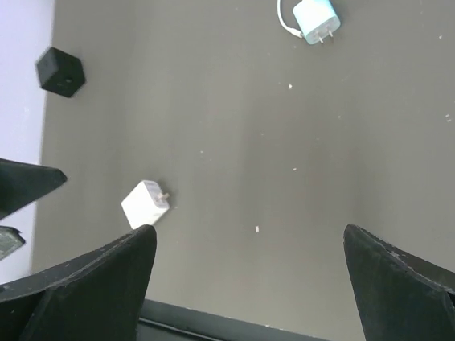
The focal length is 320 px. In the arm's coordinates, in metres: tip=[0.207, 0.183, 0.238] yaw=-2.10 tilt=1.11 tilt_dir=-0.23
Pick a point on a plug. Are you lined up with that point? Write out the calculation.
Plug: at (318, 21)
Going straight down, the gripper lands at: (357, 236)
Error right in the picture ≈ -0.024 m
Error up in the picture ≈ 0.244 m
Picture right, in the arm's axes = (cos(yaw), sin(yaw)) = (cos(-2.10), sin(-2.10)) = (-0.505, -0.863)
Picture up, in the arm's axes = (-sin(yaw), cos(yaw)) = (0.863, -0.505)
Move = error right * picture right + error up * picture up = -0.024 * (-0.505, -0.863) + 0.244 * (0.863, -0.505) = (0.223, -0.103) m
Target = tip + move = (0.207, 0.183) + (0.223, -0.103) = (0.430, 0.080) m
Distance to move = sqrt(0.223^2 + (-0.103)^2) = 0.246 m
Lined up (within 0.02 m)? 0.246 >= 0.02, so no
